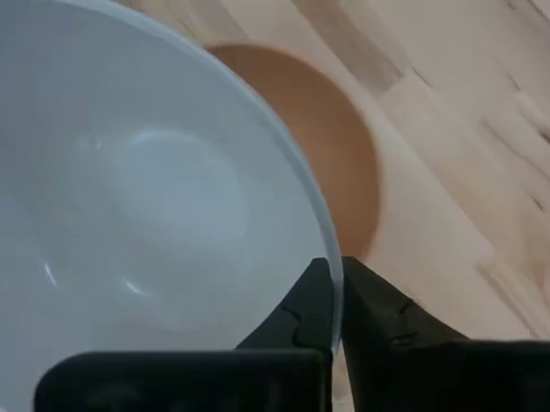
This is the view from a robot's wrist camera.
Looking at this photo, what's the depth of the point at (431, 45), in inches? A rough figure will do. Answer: Its depth is about 11 in.
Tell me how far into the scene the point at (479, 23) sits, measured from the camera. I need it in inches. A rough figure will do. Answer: 11 in from the camera.
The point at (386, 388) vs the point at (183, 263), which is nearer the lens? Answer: The point at (386, 388) is in front.
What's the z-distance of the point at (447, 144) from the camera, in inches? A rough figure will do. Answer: Depth: 11 in.
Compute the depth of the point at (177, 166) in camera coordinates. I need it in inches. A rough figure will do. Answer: The camera is 6 in from the point at (177, 166).
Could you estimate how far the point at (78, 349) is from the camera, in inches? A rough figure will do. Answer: The point at (78, 349) sits about 6 in away.
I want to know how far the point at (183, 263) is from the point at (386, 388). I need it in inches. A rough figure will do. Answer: They're about 4 in apart.
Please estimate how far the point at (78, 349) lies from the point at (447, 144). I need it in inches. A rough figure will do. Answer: 11 in
